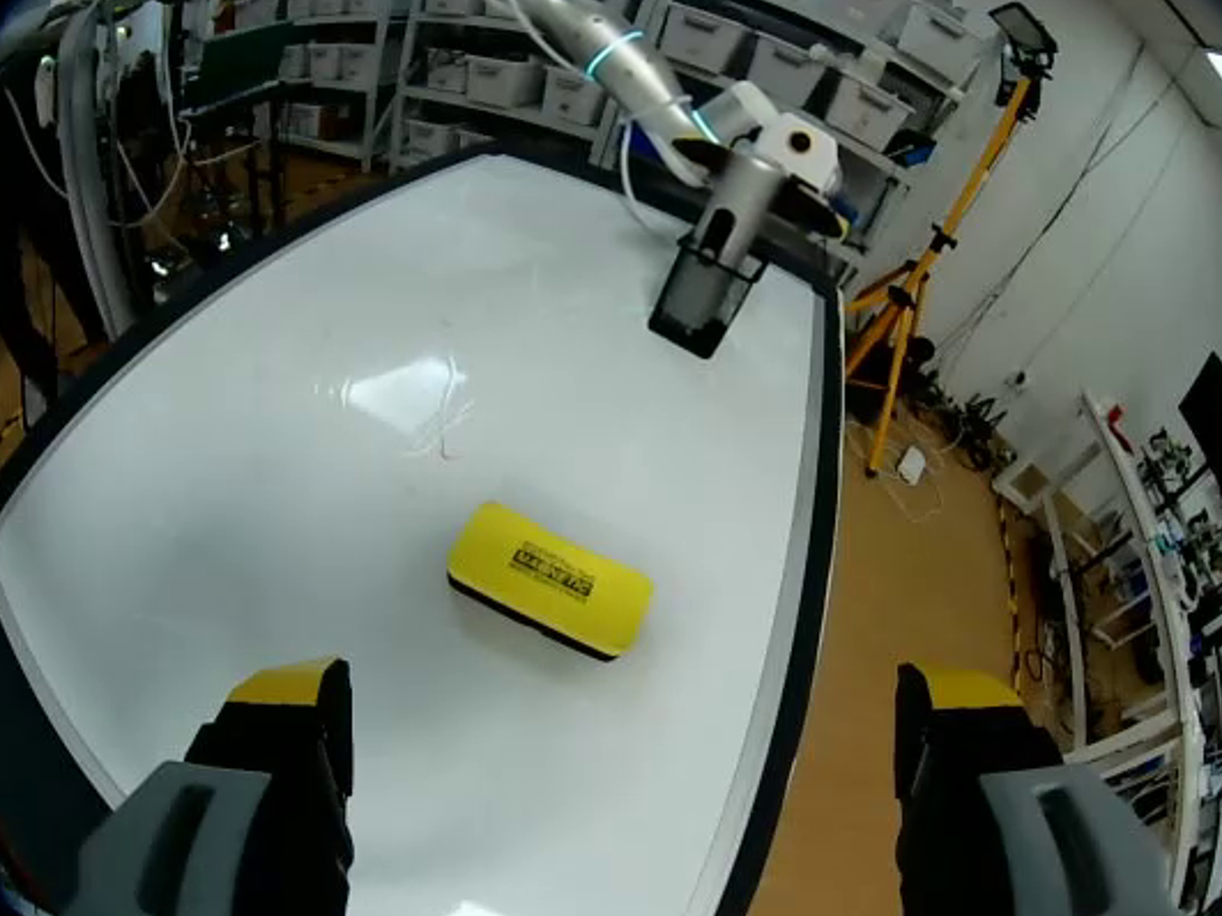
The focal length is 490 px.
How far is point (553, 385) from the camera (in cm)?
38.0
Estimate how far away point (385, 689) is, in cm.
21.1
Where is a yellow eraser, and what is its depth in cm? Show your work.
Location: (528, 574)
Edges: (458, 538), (638, 625)
Size in the image = √((638 - 458)² + (625 - 538)²) = 200 px
Physical size ≈ 10.9 cm
Distance from the camera = focal length × physical size / size in the image = 490 × 10.9 / 200 = 26.7 cm
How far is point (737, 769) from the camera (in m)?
0.234
